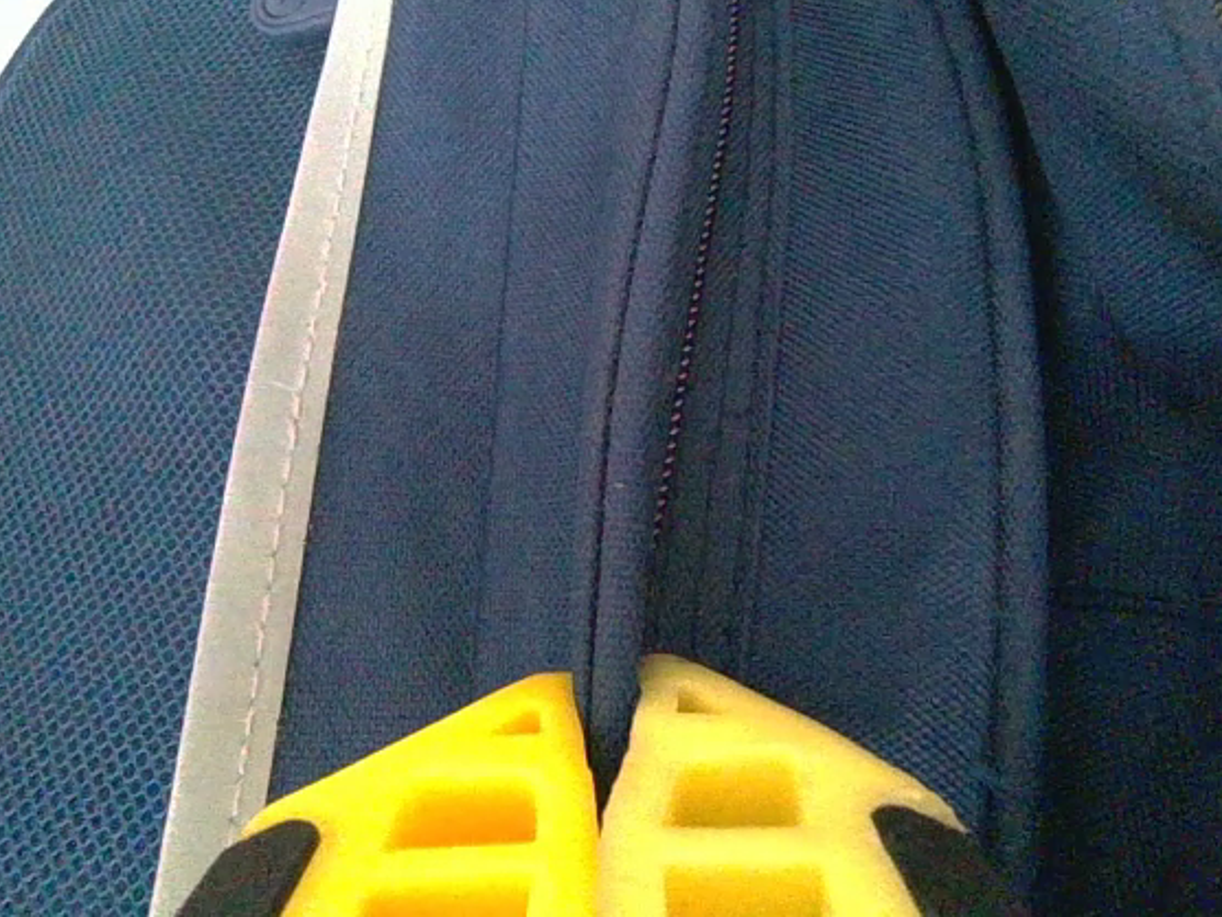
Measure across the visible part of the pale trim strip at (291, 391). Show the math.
Physical size ≈ 1.1 cm
Opposite edges: (246, 383), (326, 397)
Size in pixels = √((326 − 246)² + (397 − 383)²) = 81 px
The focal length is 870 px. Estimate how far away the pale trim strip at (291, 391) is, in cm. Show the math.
Depth = focal length × physical size ÷ size in pixels = 870 × 1.1 ÷ 81 = 11.8 cm
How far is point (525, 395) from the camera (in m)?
0.11
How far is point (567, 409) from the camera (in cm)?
10.2
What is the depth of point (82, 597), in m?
0.11
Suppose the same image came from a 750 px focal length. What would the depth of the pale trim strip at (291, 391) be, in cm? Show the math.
Depth = focal length × physical size ÷ size in pixels = 750 × 1.1 ÷ 81 = 10.2 cm
